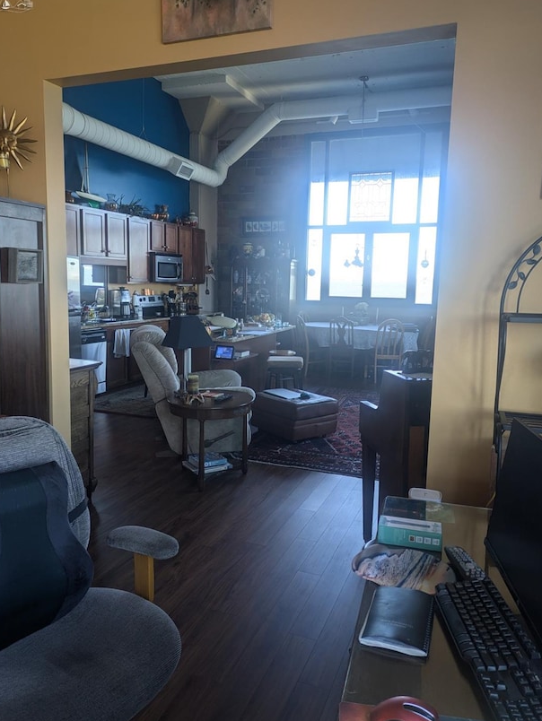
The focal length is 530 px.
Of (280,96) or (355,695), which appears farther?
(280,96)

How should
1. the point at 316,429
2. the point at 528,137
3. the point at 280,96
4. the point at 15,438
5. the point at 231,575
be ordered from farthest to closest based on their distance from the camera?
the point at 280,96
the point at 316,429
the point at 231,575
the point at 528,137
the point at 15,438

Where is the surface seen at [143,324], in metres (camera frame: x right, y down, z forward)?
(-1.75, -0.50, 7.22)

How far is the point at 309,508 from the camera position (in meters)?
3.42

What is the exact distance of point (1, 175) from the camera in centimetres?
331

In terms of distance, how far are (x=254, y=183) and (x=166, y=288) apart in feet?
8.37

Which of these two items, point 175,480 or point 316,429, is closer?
point 175,480

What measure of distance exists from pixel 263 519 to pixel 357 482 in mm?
940

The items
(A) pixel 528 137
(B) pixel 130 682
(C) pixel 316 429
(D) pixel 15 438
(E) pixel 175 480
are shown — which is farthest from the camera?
(C) pixel 316 429

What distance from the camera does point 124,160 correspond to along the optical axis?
24.5ft

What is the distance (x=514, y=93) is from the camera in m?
2.19

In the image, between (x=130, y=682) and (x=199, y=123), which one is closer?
(x=130, y=682)

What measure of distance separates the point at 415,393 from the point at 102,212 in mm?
5380

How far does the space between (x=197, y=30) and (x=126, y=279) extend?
193 inches

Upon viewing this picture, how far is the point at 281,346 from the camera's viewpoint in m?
9.04

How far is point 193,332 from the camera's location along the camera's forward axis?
12.3ft

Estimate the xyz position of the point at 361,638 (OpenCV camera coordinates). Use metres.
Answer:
(0.19, 0.60, 1.14)

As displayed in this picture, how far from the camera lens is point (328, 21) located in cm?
245

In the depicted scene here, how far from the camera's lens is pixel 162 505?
134 inches

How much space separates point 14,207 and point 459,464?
2.82 metres

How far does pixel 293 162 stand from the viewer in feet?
30.0

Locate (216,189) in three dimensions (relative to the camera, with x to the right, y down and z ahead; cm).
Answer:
(-100, -315, 967)

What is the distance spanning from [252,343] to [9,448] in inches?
196
